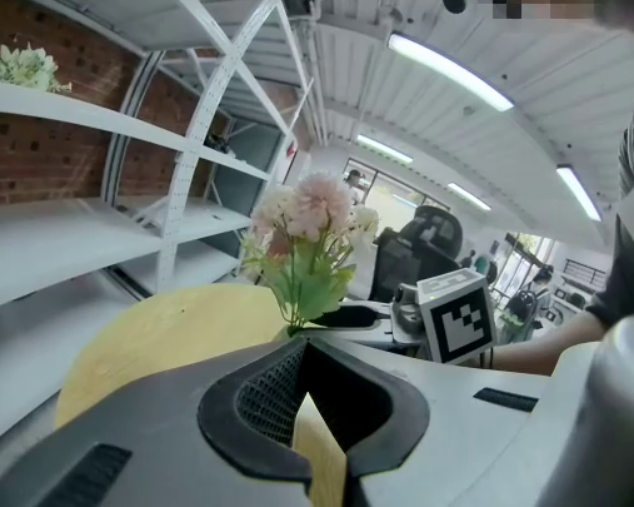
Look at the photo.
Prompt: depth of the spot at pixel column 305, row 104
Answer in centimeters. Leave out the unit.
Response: 279

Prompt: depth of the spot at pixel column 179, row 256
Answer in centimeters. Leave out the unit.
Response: 131

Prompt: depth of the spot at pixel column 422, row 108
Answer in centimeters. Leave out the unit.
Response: 216

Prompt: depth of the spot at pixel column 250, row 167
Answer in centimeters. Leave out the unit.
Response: 116

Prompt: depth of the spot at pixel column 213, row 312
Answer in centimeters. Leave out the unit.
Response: 34

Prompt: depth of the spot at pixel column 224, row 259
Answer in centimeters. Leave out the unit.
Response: 162

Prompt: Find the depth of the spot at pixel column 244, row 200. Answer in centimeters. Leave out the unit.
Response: 165

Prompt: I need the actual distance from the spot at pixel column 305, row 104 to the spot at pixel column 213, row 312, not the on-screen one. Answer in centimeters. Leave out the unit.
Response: 367

